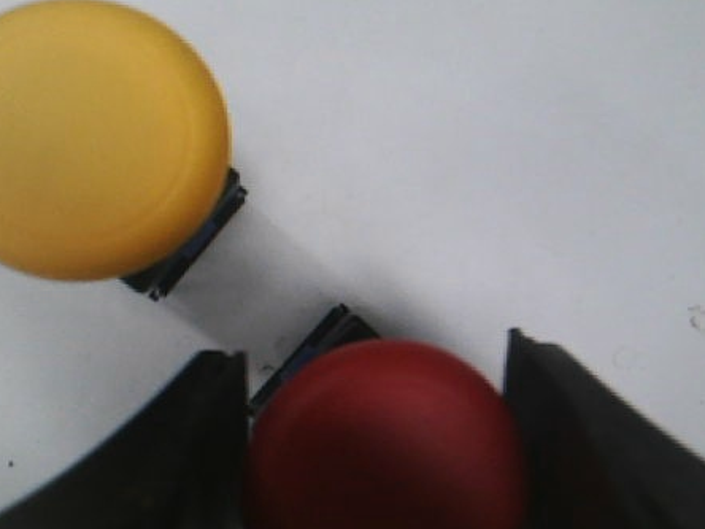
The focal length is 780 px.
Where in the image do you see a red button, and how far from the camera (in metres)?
[388, 483], 0.103 metres

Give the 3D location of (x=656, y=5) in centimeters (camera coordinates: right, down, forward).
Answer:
(7.9, -6.8, 19.9)

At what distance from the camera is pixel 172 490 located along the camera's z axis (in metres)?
0.081

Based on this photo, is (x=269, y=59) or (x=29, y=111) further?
(x=269, y=59)

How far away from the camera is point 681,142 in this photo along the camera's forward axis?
7.80 inches

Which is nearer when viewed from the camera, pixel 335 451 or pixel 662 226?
pixel 335 451

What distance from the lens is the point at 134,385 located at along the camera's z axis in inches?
6.85

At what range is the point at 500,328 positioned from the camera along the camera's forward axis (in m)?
0.188

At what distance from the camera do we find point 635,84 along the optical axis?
19.7 cm

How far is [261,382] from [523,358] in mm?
77

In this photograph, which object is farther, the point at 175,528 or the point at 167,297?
the point at 167,297

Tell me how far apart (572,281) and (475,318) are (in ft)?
0.087

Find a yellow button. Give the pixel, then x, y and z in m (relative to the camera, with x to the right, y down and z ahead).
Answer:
(75,140), at (-0.036, -0.016, 0.102)

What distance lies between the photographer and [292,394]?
0.351 feet

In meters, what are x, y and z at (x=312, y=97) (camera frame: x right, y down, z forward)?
(-0.010, -0.040, 0.183)

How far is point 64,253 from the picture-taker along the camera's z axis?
101 mm

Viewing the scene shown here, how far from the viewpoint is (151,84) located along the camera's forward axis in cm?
10.3

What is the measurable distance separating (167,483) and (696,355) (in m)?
0.155

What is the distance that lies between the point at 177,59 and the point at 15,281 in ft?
0.291
